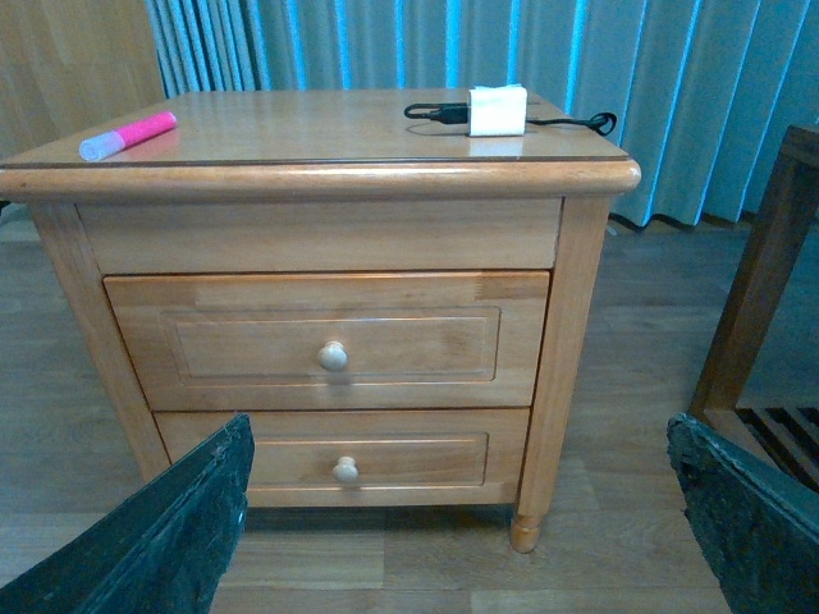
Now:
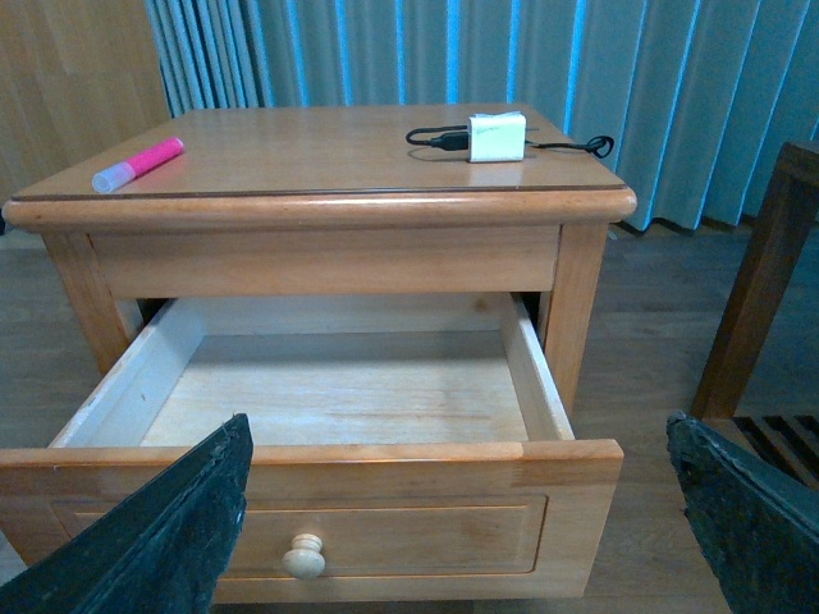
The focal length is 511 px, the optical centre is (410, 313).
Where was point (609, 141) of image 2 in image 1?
[612, 118]
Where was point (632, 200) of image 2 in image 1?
[636, 172]
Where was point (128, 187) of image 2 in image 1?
[117, 156]
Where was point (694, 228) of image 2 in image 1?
[694, 224]
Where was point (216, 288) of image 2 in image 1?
[208, 263]
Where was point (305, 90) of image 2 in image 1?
[303, 82]
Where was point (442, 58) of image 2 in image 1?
[441, 51]
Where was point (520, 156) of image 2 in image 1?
[520, 131]
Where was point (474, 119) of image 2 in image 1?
[474, 91]
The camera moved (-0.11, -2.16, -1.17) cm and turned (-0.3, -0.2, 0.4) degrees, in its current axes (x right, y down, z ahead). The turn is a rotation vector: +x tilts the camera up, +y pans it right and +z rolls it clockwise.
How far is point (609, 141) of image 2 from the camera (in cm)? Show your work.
Match in image 1: (612, 118)
Lens distortion: small
With the camera's turn undone = (612, 118) rotated by (0.3, 0.2, -0.4) degrees = (613, 113)
Shift in y = 113 - 141 = -28 px
Pixels from centre = 113 - 313 = -200 px
Depth = (focal length * move down - pixels from centre * move ahead) / shift = (511 * (-2.16) - (-200) * (-1.17)) / (-28) = (-1103.76 - 234) / (-28) = -1337.76 / (-28) = 47.8 cm
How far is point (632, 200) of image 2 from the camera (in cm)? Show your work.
Match in image 1: (636, 172)
Lens distortion: small
With the camera's turn undone = (636, 172) rotated by (0.3, 0.2, -0.4) degrees = (637, 167)
Shift in y = 167 - 200 = -33 px
Pixels from centre = 167 - 313 = -146 px
Depth = (focal length * move down - pixels from centre * move ahead) / shift = (511 * (-2.16) - (-146) * (-1.17)) / (-33) = (-1103.76 - 170.82) / (-33) = -1274.58 / (-33) = 38.6 cm
